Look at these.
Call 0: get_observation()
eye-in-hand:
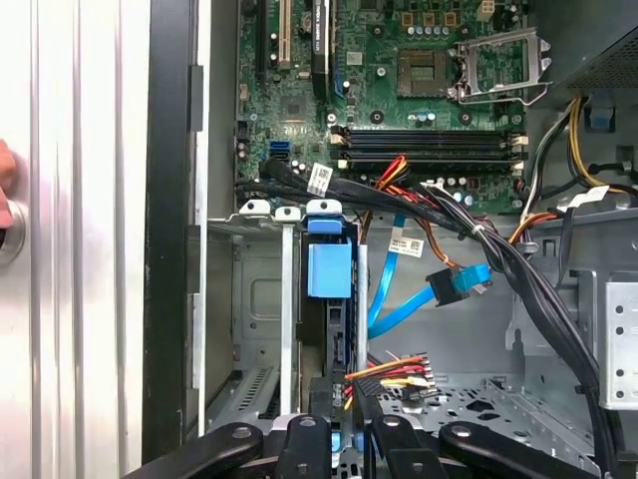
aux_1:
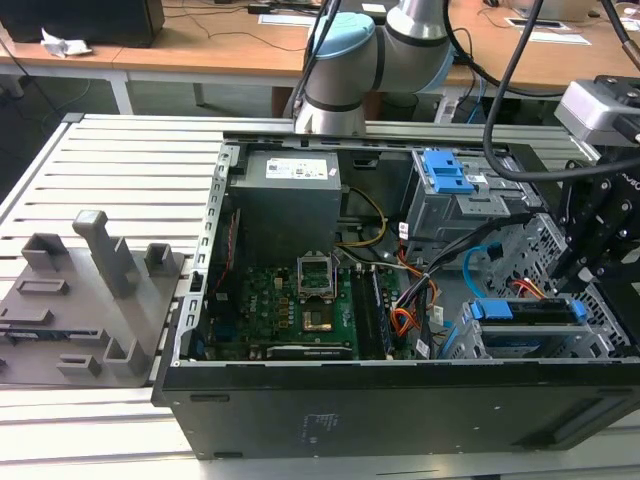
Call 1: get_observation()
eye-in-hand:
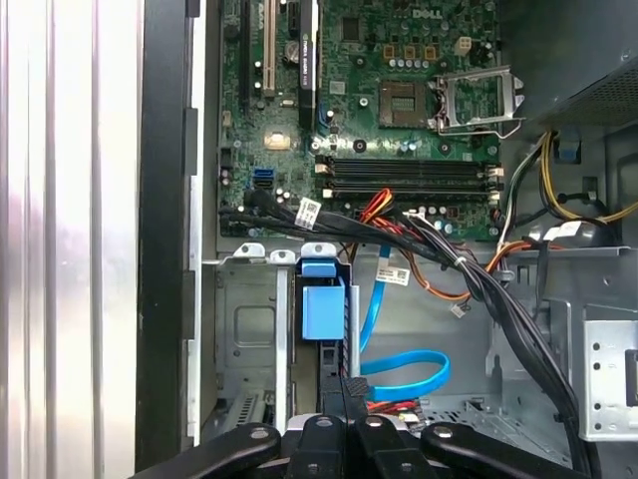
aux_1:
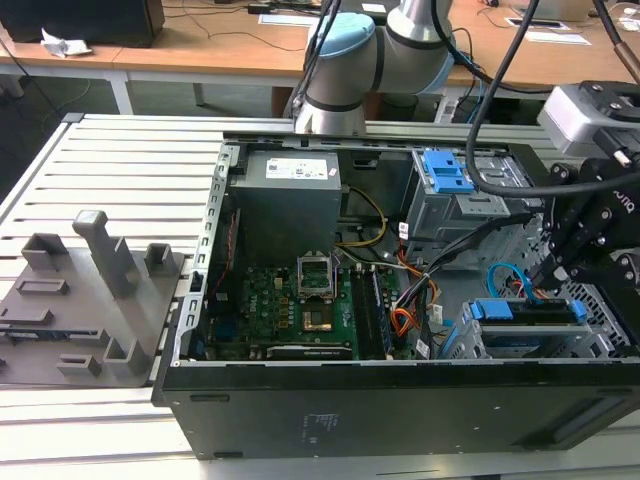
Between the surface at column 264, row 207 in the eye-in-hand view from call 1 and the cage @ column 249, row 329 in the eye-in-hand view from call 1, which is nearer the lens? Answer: surface at column 264, row 207 in the eye-in-hand view from call 1
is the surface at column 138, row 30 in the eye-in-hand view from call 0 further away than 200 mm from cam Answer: Yes
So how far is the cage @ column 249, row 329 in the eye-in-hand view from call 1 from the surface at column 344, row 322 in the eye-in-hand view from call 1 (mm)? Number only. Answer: 165
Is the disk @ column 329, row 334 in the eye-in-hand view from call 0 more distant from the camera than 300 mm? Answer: No
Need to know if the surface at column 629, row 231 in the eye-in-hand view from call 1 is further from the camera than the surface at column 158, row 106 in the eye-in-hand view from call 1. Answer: Yes
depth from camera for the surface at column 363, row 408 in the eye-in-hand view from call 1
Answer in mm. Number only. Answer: 137
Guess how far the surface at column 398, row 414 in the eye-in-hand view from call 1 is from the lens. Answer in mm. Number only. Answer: 207
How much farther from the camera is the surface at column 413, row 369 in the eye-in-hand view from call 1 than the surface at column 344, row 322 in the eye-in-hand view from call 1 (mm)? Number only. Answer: 153
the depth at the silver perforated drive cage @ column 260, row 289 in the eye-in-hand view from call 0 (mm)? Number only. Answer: 348
